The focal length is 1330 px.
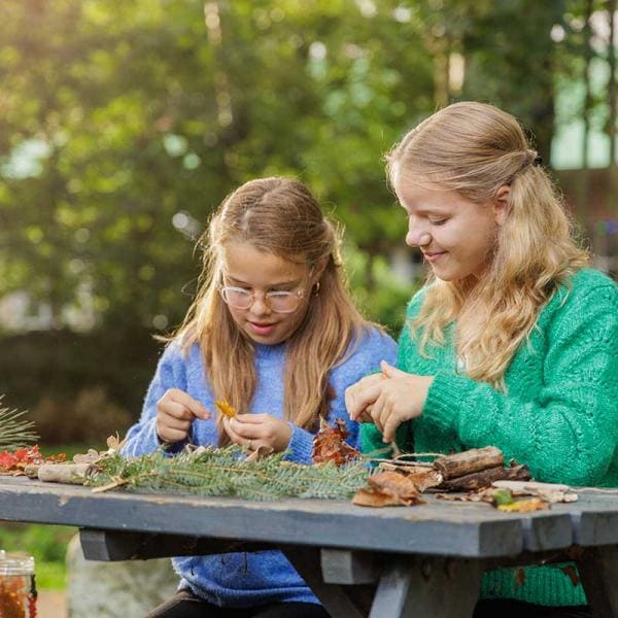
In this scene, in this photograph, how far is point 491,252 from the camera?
324 cm

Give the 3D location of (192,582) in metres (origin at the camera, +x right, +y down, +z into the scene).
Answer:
(-0.30, 0.70, 3.43)

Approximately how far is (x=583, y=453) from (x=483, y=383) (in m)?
0.26

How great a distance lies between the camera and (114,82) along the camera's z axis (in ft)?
40.3

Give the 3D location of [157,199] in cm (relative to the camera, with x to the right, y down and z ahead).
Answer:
(-140, -101, 1230)

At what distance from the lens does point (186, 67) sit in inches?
488

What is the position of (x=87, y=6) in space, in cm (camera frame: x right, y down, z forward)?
(-213, -291, 1280)

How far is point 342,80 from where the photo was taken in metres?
14.3

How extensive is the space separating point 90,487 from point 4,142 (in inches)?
401

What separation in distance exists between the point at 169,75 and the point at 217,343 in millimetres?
9090

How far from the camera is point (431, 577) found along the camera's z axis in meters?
2.30

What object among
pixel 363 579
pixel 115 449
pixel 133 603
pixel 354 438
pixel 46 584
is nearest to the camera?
pixel 363 579

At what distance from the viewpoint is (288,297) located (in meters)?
3.51

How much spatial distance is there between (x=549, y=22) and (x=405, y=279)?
19.3 m

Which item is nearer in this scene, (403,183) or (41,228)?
(403,183)

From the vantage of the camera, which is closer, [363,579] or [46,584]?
[363,579]

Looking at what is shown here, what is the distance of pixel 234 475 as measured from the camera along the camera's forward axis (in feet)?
8.23

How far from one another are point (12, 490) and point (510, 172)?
55.6 inches

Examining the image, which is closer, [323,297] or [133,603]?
[323,297]

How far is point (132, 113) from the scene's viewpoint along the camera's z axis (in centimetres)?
1277

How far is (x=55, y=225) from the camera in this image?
1236 cm

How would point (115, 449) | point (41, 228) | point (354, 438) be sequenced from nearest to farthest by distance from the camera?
point (115, 449)
point (354, 438)
point (41, 228)

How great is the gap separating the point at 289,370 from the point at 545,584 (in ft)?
3.08
